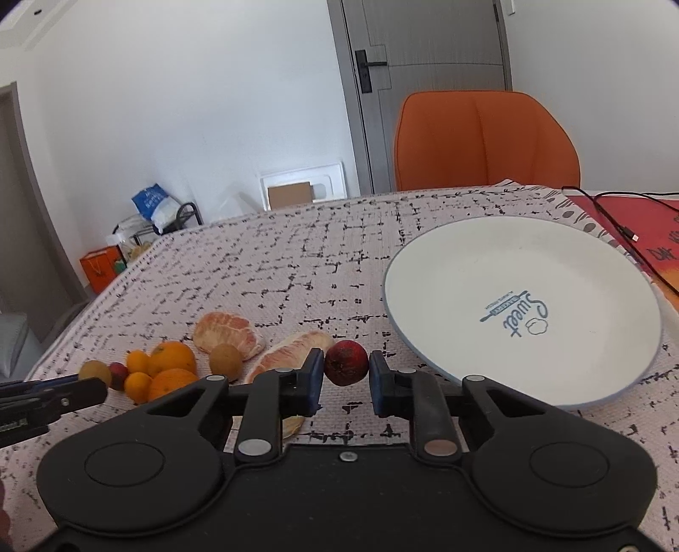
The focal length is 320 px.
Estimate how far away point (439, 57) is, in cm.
121.3
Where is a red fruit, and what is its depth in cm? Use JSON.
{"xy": [345, 359], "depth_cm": 12.0}
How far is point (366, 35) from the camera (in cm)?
118.1
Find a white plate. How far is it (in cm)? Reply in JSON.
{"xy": [534, 305], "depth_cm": 20.9}
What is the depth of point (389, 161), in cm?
153.5
